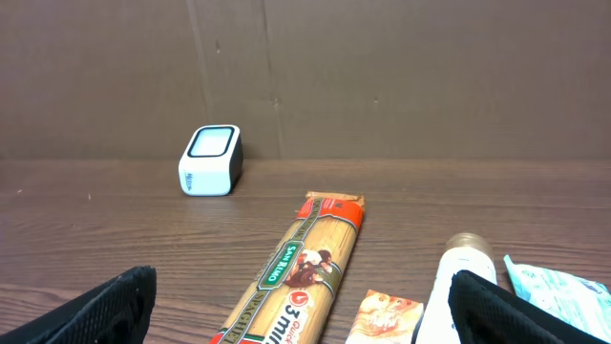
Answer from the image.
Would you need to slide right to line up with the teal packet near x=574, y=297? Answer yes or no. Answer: Yes
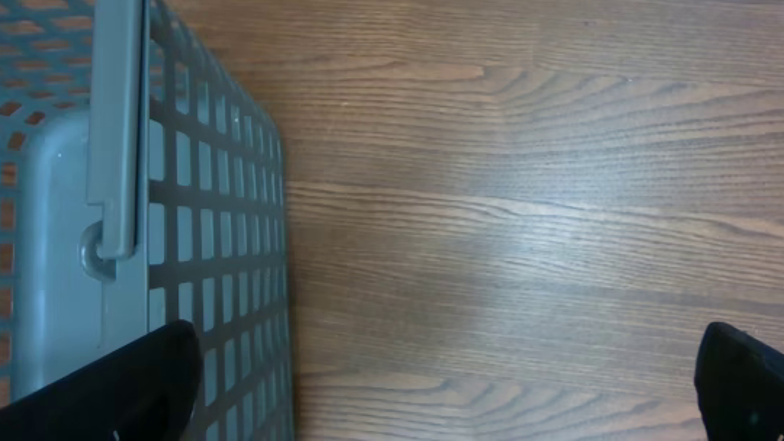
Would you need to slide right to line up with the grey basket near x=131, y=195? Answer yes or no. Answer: No
